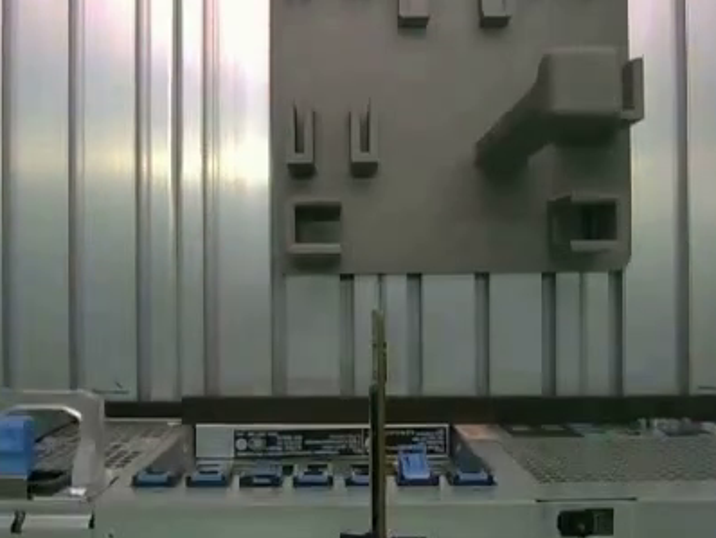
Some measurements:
<question>Quick one: depth of the point at column 80, row 182? Measure in inches. Leave out the unit.</question>
<answer>16.4</answer>
<question>Is the point at column 166, row 344 at a shallower depth than the point at column 78, row 528? (yes/no)</question>
<answer>No</answer>
<question>Estimate depth: the point at column 295, row 373. Measure in inches. Leave out the unit.</question>
<answer>16.3</answer>
